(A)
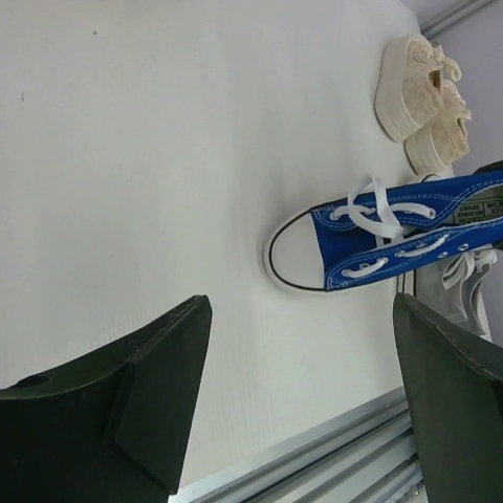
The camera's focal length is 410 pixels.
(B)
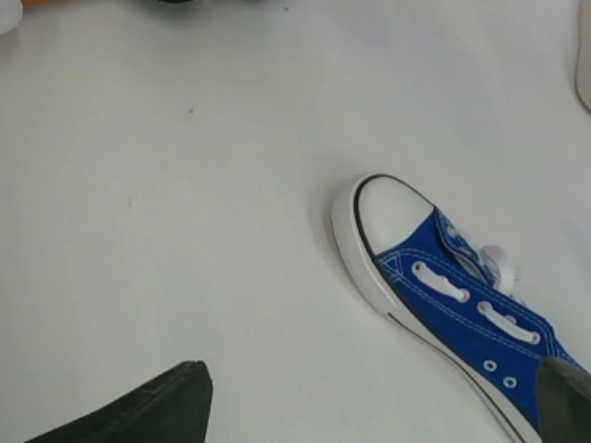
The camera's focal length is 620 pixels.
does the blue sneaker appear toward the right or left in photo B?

Right.

